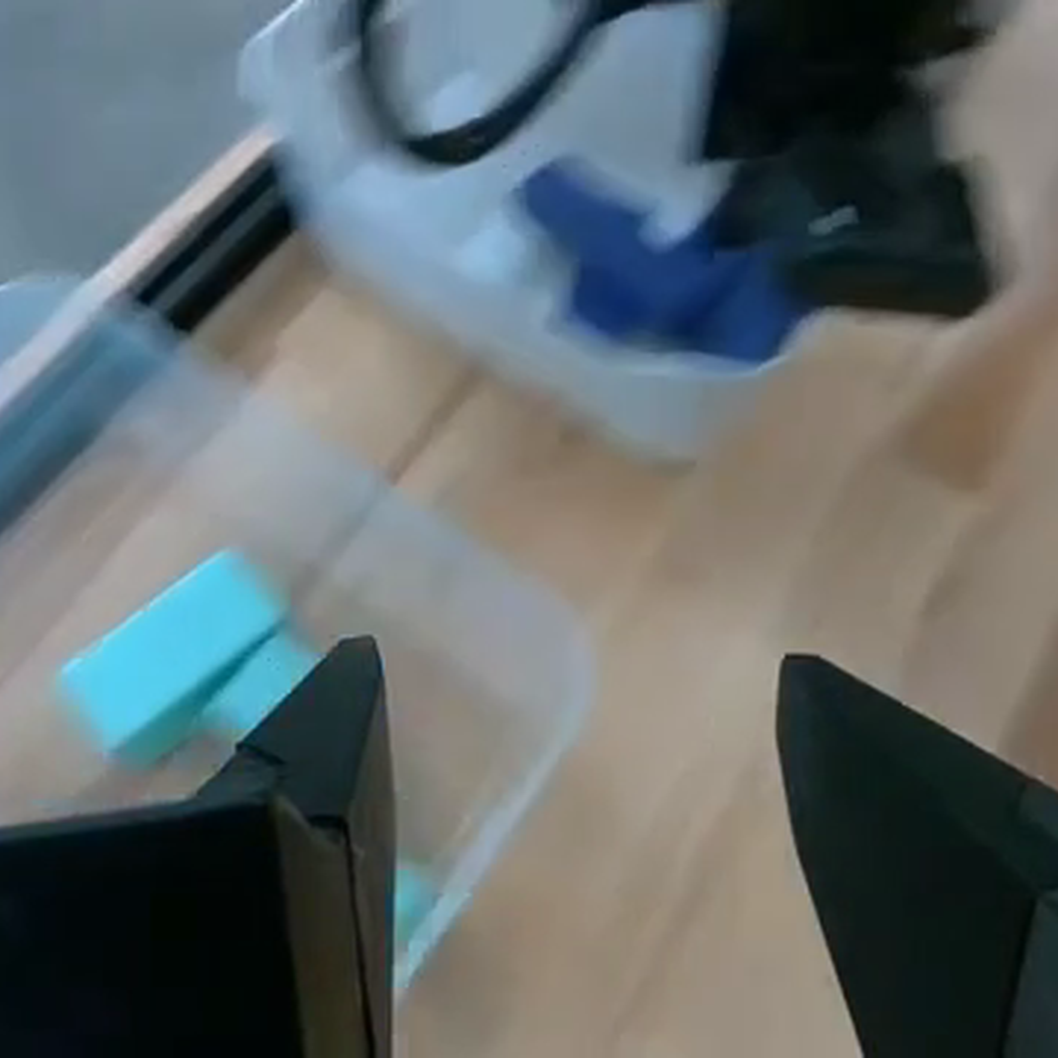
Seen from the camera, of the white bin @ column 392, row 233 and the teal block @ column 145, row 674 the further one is the white bin.
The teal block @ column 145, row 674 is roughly 32 mm across.
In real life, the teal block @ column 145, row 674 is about 62 mm long.
